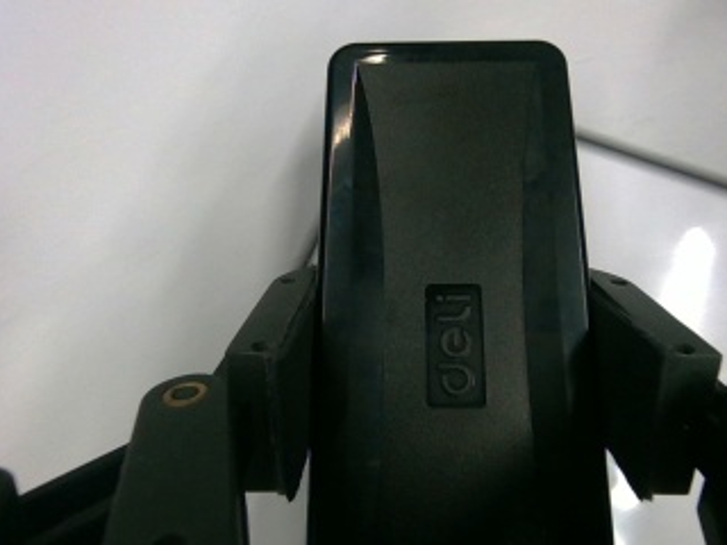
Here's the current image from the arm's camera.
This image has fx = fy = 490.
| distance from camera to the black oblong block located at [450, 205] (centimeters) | 8.2 |
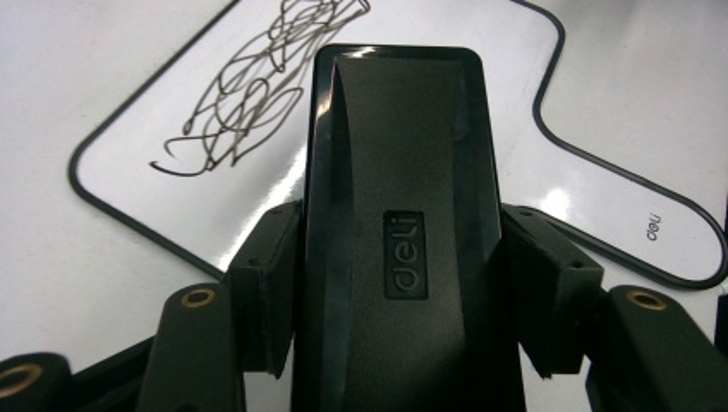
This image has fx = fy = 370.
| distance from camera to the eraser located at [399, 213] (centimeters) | 8.0 |
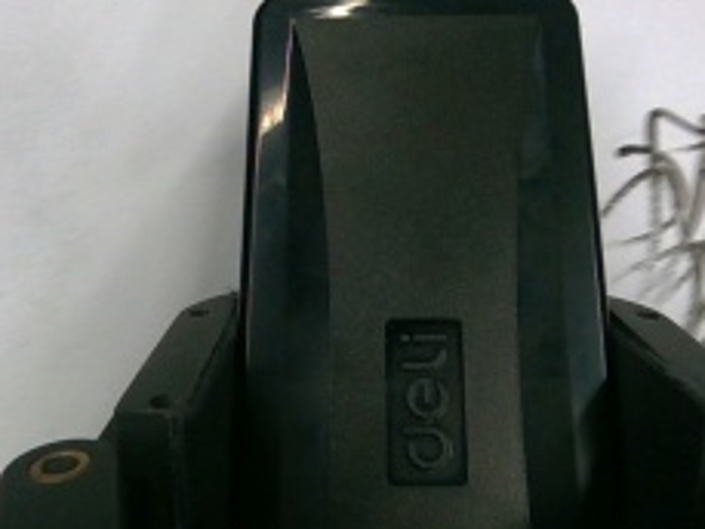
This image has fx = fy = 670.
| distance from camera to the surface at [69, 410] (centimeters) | 12.8 |
